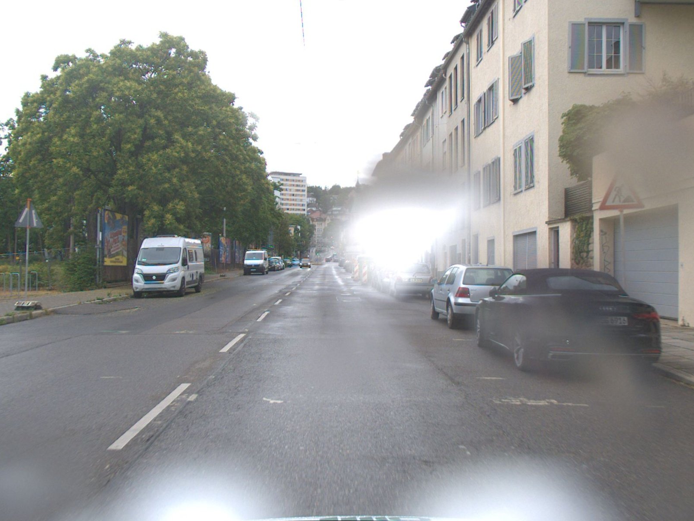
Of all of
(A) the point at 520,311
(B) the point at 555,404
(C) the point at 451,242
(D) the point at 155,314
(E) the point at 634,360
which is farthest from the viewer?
(C) the point at 451,242

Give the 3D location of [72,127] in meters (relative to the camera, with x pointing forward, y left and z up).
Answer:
(33.02, 13.03, 6.00)

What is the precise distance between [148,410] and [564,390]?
193 inches

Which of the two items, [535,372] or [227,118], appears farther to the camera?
[227,118]

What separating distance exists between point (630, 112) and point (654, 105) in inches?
135

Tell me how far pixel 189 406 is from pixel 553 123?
64.5 feet

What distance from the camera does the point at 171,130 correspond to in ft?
116

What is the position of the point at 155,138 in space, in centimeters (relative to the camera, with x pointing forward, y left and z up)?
(4146, 1138, 688)

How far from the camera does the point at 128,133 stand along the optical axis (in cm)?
3282

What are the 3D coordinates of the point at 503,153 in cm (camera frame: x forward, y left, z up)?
(2999, -669, 434)

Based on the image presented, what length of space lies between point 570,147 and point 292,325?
976 cm

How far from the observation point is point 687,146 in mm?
14772

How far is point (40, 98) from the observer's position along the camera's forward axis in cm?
3423

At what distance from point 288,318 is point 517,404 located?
10.7 m

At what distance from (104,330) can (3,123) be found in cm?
6598

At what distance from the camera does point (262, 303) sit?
898 inches

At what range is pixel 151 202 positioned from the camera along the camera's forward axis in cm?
3380

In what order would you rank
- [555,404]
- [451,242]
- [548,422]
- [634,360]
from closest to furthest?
[548,422]
[555,404]
[634,360]
[451,242]

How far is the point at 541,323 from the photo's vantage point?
9295 millimetres

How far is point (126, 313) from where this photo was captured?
65.5ft

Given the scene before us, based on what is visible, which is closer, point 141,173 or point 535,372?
point 535,372

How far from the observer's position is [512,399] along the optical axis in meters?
7.92

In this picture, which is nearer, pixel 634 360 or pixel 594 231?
pixel 634 360
